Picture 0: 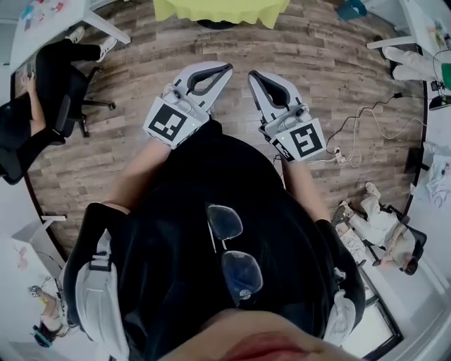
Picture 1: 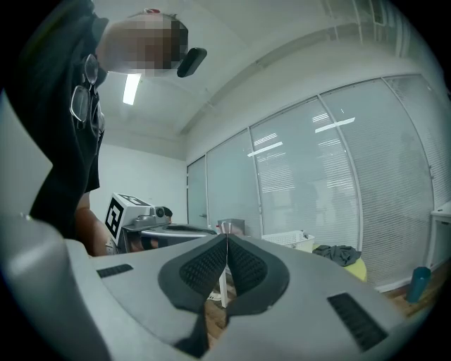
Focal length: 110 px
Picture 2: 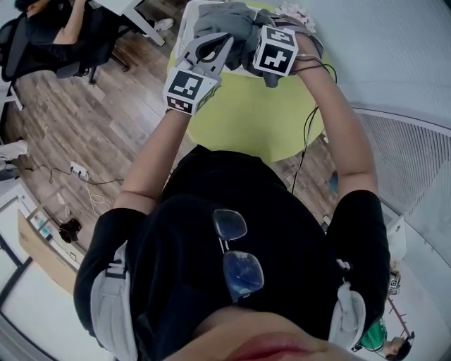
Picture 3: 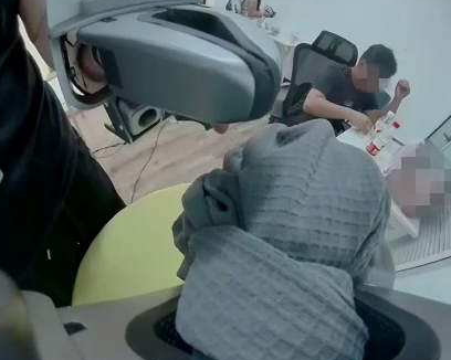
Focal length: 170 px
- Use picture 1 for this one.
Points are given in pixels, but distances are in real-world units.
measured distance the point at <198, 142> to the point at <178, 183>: 1.19 m.
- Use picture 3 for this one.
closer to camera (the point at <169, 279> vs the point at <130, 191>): The point at <169, 279>.
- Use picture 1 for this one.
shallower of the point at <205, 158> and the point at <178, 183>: The point at <205, 158>.
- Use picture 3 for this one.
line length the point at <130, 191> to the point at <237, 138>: 1.15 m.
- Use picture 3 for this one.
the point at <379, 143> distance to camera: 0.55 m.
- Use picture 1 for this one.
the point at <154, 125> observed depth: 2.41 m.
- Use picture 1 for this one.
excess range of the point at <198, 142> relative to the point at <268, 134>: 1.24 m.
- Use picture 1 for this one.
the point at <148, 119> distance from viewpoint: 2.22 m.
